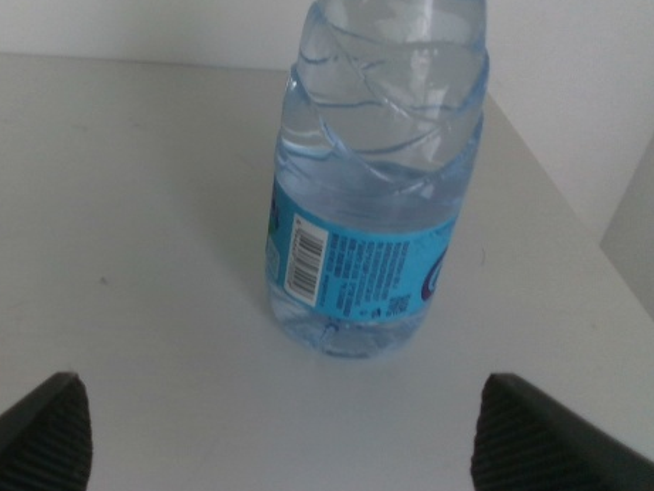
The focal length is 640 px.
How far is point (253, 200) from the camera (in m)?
0.330
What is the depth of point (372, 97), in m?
0.185
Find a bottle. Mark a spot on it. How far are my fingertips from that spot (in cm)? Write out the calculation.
Where the fingertips would meet: pixel (286, 415), depth ≈ 11.9 cm
Bottle: pixel (379, 94), depth ≈ 18.4 cm
Forward = object depth - fingertip depth = 18.4 - 11.9 = 6.5 cm
Right of the fingertips ≈ 3.0 cm
Down from the fingertips ≈ -7.5 cm
Distance = √(forward² + right² + down²) = √(6.5² + 3.0² + (-7.5)²) = 10.4 cm
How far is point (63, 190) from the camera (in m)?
0.321
